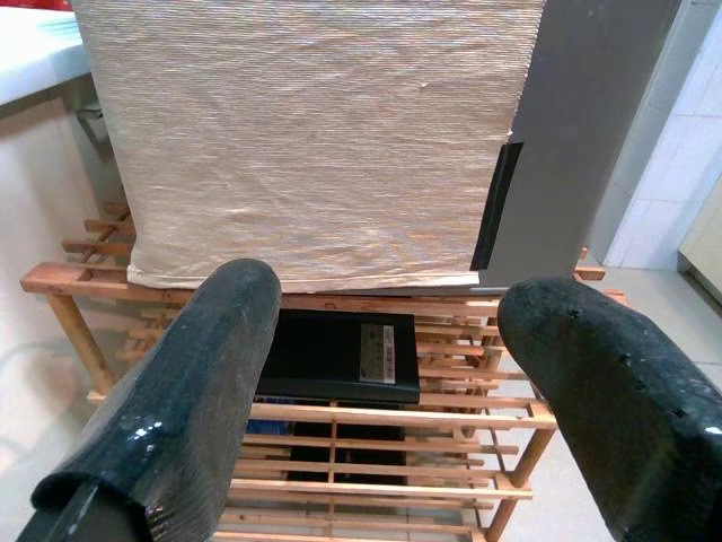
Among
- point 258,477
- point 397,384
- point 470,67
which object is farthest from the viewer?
point 258,477

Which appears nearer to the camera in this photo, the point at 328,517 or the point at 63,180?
the point at 63,180

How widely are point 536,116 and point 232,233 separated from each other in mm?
263

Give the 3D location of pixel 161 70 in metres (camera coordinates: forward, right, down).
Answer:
(0.327, -0.143, -0.139)

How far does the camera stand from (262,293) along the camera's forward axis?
0.296 feet

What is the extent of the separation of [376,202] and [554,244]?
0.540 feet

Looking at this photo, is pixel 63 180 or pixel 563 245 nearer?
pixel 563 245

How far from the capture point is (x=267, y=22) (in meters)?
0.30

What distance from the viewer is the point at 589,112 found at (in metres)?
0.33

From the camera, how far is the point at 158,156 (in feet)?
1.19

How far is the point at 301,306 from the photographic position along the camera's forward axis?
44.5 centimetres

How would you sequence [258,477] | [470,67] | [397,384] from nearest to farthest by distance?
[470,67] → [397,384] → [258,477]

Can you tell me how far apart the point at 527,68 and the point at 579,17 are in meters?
0.04

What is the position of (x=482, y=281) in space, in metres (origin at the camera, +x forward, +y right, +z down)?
(0.420, 0.114, 0.017)

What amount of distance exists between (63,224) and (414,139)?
1.606ft

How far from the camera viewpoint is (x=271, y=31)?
30.7cm

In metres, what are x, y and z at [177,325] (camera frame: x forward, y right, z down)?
(0.069, -0.028, 0.010)

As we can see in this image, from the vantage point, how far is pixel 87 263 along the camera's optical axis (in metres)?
0.49

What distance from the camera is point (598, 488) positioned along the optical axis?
0.07m

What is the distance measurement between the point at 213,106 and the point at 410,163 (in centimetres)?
15.4

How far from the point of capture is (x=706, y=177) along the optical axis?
1309mm

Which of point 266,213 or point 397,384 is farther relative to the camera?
point 397,384

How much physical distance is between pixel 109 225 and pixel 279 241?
268 millimetres
